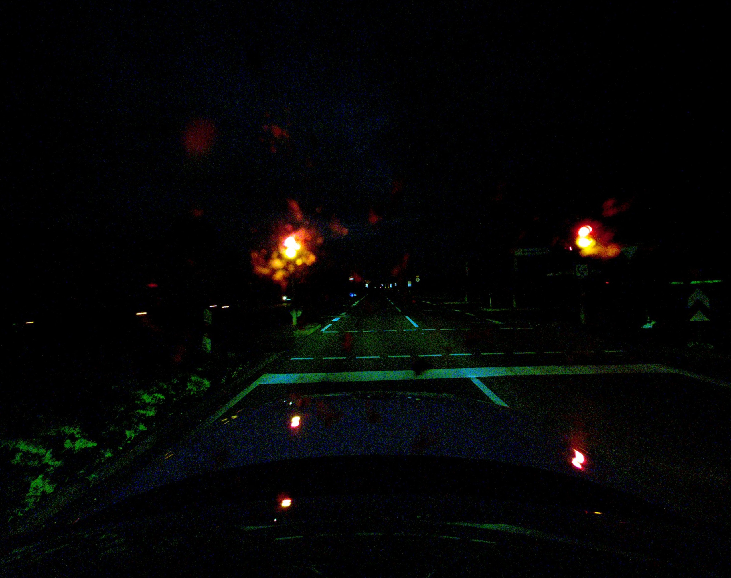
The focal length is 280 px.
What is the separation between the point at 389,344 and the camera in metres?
7.33

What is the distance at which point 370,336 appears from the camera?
8.61 metres

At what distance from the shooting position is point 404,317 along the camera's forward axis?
13822mm

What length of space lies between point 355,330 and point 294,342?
2.70m

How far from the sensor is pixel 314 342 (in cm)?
791

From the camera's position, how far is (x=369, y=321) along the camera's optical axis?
41.2ft

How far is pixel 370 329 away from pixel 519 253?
12.6 meters

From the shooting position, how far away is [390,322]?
12229mm

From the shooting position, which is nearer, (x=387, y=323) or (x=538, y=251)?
(x=387, y=323)

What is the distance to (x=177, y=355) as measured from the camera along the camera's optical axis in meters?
4.02

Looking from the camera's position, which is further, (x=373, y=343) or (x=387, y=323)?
(x=387, y=323)

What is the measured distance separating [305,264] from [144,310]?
291 inches

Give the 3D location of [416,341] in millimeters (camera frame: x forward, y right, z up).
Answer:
(7768, 1414, -1456)

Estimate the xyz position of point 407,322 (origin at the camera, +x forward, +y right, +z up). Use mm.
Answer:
(11771, 1780, -1421)

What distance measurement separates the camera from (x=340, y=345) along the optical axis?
744 cm

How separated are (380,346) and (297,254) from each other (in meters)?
5.50

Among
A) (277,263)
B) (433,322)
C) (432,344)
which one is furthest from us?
(433,322)

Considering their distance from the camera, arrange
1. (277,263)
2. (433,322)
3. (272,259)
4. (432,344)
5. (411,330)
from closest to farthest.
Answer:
(432,344)
(411,330)
(277,263)
(433,322)
(272,259)

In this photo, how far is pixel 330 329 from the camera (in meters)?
10.5

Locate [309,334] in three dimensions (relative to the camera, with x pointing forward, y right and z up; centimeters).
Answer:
(940, -188, -150)

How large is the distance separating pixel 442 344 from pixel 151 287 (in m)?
11.7

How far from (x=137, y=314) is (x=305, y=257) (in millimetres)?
7509

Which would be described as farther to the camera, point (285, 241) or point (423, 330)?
point (285, 241)
